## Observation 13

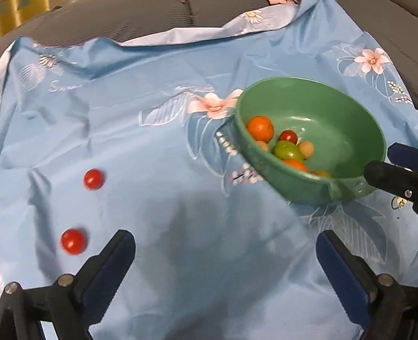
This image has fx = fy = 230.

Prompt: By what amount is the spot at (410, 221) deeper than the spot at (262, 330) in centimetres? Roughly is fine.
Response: It's 5 cm farther away.

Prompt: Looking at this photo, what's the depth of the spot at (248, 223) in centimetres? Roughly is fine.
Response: Roughly 24 cm.

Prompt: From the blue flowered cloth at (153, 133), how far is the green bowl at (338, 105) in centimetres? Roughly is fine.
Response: I get 30 cm.

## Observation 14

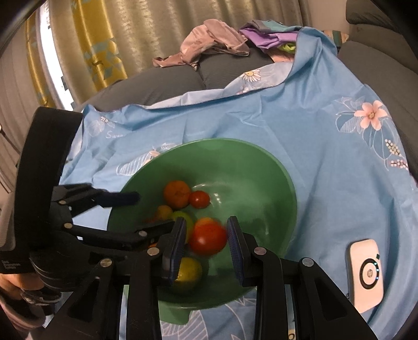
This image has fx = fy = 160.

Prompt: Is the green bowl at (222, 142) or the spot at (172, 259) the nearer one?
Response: It looks like the spot at (172, 259) is nearer.

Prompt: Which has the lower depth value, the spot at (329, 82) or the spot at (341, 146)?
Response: The spot at (341, 146) is in front.

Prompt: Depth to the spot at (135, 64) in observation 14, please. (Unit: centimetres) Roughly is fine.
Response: The camera is 73 cm from the spot at (135, 64) in observation 14.

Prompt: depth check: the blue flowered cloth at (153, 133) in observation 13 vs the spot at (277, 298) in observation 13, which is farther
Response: the blue flowered cloth at (153, 133) in observation 13

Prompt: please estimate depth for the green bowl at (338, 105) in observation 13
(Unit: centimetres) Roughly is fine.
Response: Somewhere near 31 cm.

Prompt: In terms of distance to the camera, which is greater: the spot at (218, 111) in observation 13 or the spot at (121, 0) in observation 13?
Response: Looks like the spot at (121, 0) in observation 13.

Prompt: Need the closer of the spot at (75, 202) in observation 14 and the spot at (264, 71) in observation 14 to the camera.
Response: The spot at (75, 202) in observation 14, it seems.

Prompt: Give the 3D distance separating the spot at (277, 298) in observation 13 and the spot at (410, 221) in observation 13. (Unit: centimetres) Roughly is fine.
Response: roughly 23 cm

